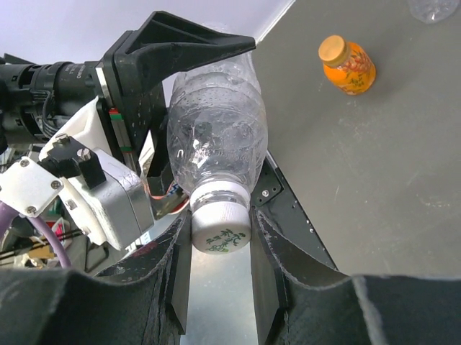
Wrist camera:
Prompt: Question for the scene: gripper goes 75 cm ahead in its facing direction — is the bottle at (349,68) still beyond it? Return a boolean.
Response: false

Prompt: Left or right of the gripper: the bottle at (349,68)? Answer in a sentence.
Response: Compared with the jaws, the bottle at (349,68) is off to the right.

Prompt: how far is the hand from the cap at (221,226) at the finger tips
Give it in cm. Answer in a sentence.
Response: The Euclidean distance from the gripper fingertips to the cap at (221,226) is 2.2 cm.

